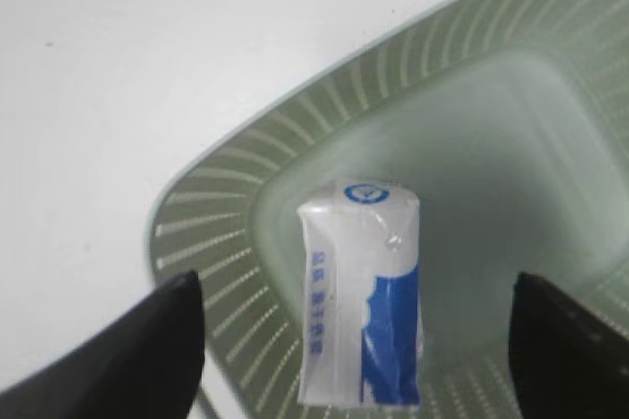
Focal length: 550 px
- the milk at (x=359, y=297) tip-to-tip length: 69mm
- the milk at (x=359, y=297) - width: 35mm
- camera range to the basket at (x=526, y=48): 266mm
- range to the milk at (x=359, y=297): 171mm
